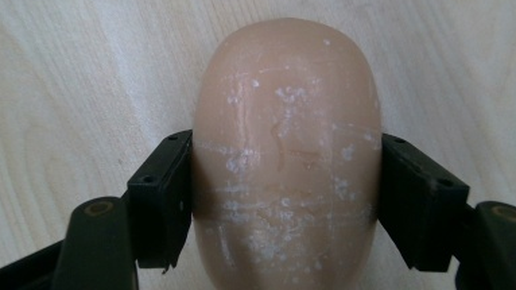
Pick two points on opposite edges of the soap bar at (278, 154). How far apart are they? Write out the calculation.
Physical size ≈ 5.1 cm
Edge pixels: (193, 154), (380, 154)
Size in the image = 380 - 193 = 187 px
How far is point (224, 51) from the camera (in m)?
0.080
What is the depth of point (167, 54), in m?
0.107
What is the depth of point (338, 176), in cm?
7.2
